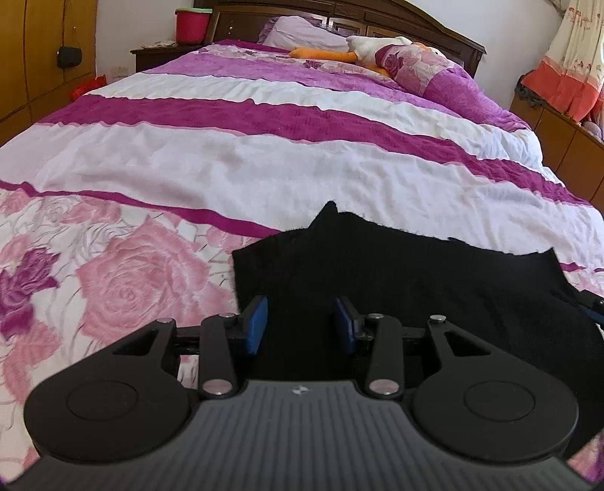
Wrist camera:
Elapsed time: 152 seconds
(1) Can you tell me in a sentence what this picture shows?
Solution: A black two-fingered gripper is in front of a dark cloth spread on a bed with purple, white and pink floral bedding, in a bedroom with wooden furniture.
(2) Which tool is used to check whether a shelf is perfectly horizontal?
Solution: A spirit level
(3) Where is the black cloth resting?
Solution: The black cloth is lying on top of the bed.
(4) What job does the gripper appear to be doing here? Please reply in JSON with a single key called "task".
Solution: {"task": "handling or folding a black cloth on a bed"}
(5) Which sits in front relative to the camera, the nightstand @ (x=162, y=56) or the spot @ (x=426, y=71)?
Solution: spot @ (x=426, y=71)
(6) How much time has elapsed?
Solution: 152 seconds
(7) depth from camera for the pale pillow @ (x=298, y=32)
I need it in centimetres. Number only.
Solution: 138.2
